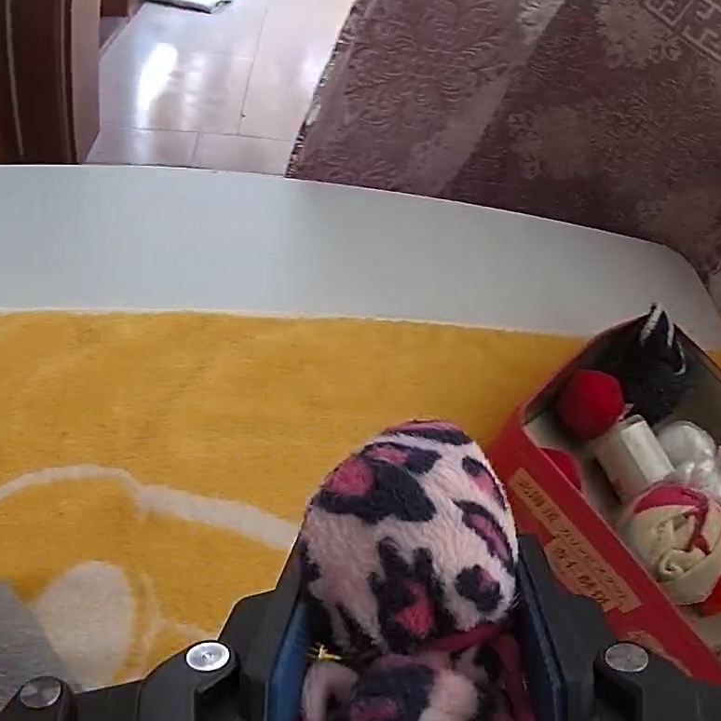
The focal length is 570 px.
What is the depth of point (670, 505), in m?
0.285
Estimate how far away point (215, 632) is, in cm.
22.6
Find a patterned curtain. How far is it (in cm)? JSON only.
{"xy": [596, 116], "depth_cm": 45.9}
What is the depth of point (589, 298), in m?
0.447
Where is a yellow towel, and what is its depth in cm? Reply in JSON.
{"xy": [36, 416], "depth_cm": 24.9}
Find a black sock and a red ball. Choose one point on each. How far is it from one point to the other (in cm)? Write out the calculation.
Black sock: at (651, 363), depth ≈ 34.5 cm
Red ball: at (589, 399), depth ≈ 32.8 cm
Offset in the image plane ≈ 5.3 cm
Depth offset = 34.5 − 32.8 = 1.7 cm
Distance = √(offset in the image plane² + depth offset²) = √(5.3² + 1.7²) = 5.6 cm
